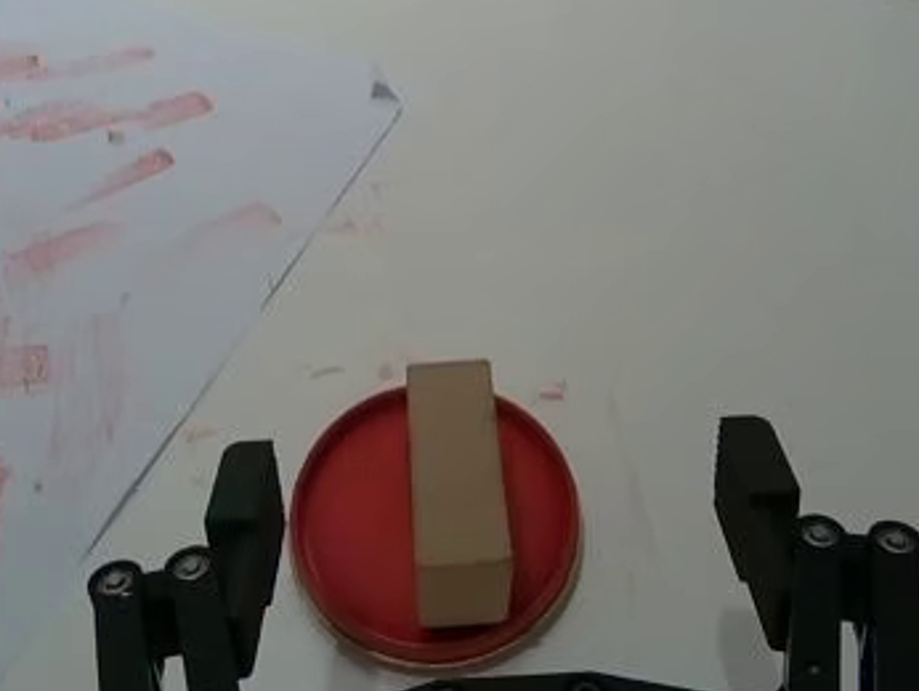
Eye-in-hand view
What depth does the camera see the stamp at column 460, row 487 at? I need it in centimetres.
22.3

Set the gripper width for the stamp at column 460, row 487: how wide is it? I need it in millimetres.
20

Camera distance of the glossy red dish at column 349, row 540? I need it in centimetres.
24.2

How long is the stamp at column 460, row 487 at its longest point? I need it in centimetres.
5.7

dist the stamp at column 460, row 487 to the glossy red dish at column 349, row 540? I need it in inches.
1.5

